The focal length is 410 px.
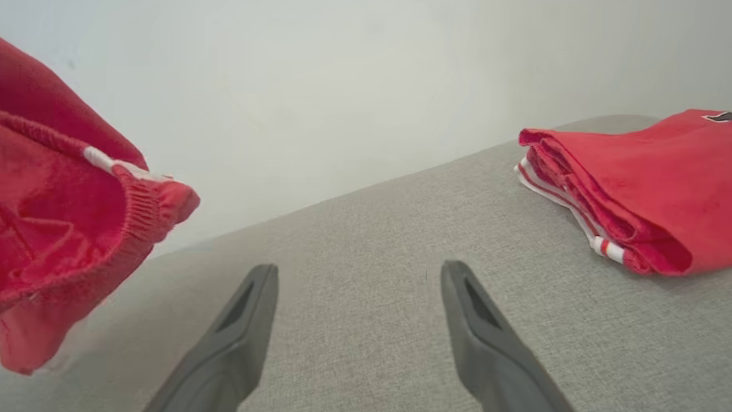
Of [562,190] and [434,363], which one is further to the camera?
[562,190]

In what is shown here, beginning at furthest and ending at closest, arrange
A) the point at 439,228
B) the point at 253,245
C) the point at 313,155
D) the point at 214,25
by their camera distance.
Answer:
1. the point at 313,155
2. the point at 214,25
3. the point at 253,245
4. the point at 439,228

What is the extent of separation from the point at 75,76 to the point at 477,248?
0.604 metres

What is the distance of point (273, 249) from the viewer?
1.294 ft

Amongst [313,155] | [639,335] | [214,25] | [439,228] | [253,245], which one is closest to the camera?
[639,335]

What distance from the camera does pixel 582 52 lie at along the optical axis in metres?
0.620

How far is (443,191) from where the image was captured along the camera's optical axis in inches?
15.85

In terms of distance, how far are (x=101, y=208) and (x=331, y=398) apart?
0.161 m

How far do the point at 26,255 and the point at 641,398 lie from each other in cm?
30.4

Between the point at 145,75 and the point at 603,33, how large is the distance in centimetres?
65.2

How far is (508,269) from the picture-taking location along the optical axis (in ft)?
0.862

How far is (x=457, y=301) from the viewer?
0.093m

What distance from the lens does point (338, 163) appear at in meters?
0.663

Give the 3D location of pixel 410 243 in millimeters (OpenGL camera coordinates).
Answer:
(36, -29, -326)

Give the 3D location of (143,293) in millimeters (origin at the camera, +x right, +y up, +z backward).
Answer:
(-218, -86, -396)

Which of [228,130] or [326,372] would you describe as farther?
[228,130]

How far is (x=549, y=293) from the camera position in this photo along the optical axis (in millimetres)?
234

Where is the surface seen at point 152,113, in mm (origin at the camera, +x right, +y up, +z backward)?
(-308, 132, -617)

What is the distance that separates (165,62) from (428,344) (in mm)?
555

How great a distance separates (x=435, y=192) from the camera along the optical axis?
0.410 m

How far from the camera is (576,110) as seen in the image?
652 mm

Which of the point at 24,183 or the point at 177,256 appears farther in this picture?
the point at 177,256

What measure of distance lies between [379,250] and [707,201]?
0.215 m
